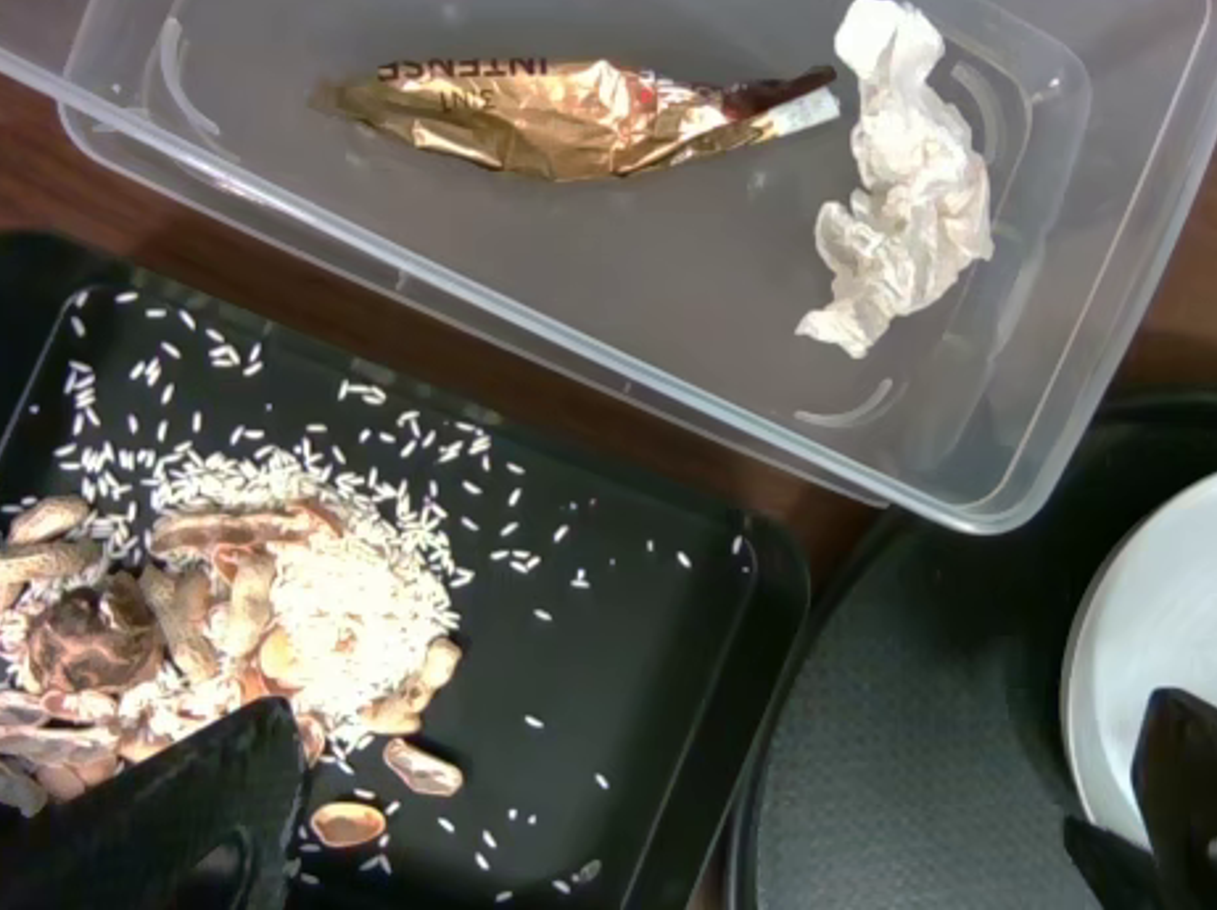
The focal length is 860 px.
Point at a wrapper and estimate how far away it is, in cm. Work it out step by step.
Position in the image: (553, 120)
Opposite edges: (341, 114), (808, 127)
Span in pixels = √((808 − 341)² + (127 − 114)²) = 467 px
Physical span ≈ 15.4 cm
Depth = focal length × physical span / span in pixels = 860 × 15.4 / 467 = 28.4 cm
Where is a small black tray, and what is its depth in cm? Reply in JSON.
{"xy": [653, 663], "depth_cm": 31.2}
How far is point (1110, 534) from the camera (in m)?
0.340
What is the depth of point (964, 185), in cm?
27.7
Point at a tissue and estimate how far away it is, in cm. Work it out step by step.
Position in the image: (898, 238)
Opposite edges: (891, 319), (929, 23)
Span in pixels = √((929 − 891)² + (319 − 23)²) = 298 px
Physical span ≈ 9.1 cm
Depth = focal length × physical span / span in pixels = 860 × 9.1 / 298 = 26.3 cm
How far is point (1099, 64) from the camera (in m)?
0.304
